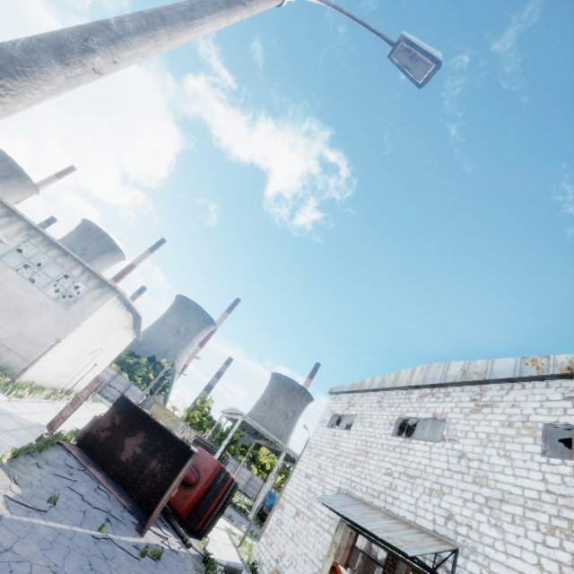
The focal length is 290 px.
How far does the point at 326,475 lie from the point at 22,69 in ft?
61.7

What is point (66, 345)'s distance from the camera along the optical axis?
20109mm

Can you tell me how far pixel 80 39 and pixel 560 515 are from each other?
12534 mm

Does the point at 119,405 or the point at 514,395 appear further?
the point at 119,405

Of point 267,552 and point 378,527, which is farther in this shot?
point 267,552

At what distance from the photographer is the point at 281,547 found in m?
15.0

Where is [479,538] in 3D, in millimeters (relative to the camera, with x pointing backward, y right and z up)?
(-8289, 5556, -7266)

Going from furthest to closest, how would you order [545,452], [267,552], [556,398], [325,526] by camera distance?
[267,552] → [325,526] → [556,398] → [545,452]

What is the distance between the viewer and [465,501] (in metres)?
9.26

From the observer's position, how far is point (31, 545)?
6.59 meters

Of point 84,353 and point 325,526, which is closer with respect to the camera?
point 325,526

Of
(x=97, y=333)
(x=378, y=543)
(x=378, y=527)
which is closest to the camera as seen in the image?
(x=378, y=527)

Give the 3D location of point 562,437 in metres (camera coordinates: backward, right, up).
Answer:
(-12.03, 11.56, -6.30)

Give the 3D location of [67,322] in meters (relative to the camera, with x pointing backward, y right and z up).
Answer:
(-19.50, -14.90, -2.41)

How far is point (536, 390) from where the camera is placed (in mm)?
9734

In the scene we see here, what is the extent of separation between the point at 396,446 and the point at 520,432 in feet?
17.5

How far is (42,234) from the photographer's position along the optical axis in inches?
820

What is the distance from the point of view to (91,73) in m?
2.41

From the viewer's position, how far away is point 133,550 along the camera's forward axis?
370 inches

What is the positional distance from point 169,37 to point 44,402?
23.5 metres

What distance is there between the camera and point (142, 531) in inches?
422

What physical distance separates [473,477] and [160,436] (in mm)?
13736

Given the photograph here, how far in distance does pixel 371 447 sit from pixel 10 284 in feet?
80.5
